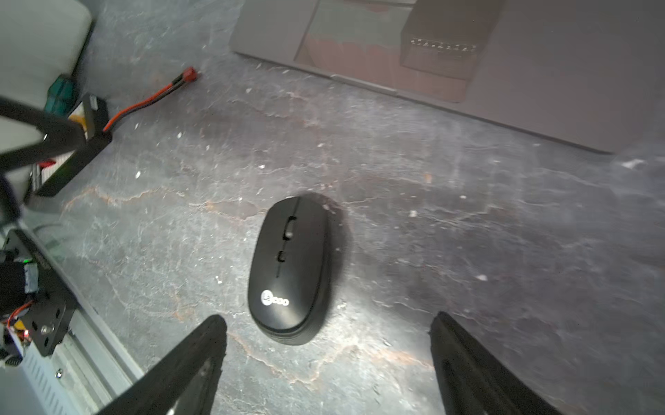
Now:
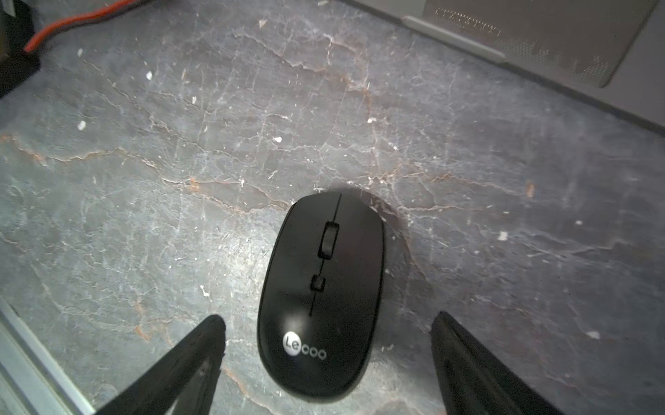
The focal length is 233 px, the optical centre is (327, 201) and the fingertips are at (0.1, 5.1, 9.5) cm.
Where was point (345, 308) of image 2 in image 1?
[300, 269]
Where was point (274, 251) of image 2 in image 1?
[257, 241]
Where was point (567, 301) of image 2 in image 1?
[461, 255]
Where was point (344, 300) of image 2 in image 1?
[299, 264]
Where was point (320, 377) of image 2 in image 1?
[286, 317]
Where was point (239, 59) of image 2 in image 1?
[235, 116]
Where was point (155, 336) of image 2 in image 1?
[187, 317]
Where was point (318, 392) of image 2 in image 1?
[285, 329]
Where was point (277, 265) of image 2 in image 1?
[258, 250]
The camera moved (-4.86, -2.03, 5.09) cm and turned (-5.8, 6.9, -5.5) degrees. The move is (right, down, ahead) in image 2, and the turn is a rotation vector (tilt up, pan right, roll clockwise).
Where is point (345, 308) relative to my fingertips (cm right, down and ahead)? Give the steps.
In image 1: (300, 269)
Lens distortion: small
Corrected for the turn = (300, 269) rotated by (5.8, -6.9, 5.5) degrees = (267, 241)
Disparity in x = 267 - 345 = -78 px
Pixels from centre = 267 - 327 = -60 px
Depth = (focal length * move right - pixels from centre * move ahead) / disparity = (233 * (-4.86) - (-60) * 5.09) / (-78) = (-1132.38 - (-305.4)) / (-78) = -826.98 / (-78) = 10.6 cm
Right of the camera ≈ 0.9 cm
Down from the camera ≈ 4.6 cm
From the fingertips = (right, down, depth) - fingertips = (0.9, 4.6, 10.6) - (0.1, 5.1, 9.5) = (0.8, -0.5, 1.1) cm
Between the fingers? maybe
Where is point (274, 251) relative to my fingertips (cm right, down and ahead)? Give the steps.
In image 1: (257, 241)
Lens distortion: small
Corrected for the turn = (257, 241) rotated by (5.8, -6.9, 5.5) degrees = (224, 210)
Disparity in x = 224 - 274 = -50 px
Pixels from centre = 224 - 327 = -103 px
Depth = (focal length * move right - pixels from centre * move ahead) / disparity = (233 * (-4.86) - (-103) * 5.09) / (-50) = (-1132.38 - (-524.27)) / (-50) = -608.11 / (-50) = 12.2 cm
Right of the camera = (x - centre x) * depth / focal length = (274 - 327) * 12.2 / 233 = -2.8 cm
Down from the camera = (y - centre y) * depth / focal length = (251 - 201) * 12.2 / 233 = 2.6 cm
From the fingertips = (right, down, depth) - fingertips = (-2.8, 2.6, 12.2) - (0.1, 5.1, 9.5) = (-2.9, -2.5, 2.7) cm
Between the fingers? no
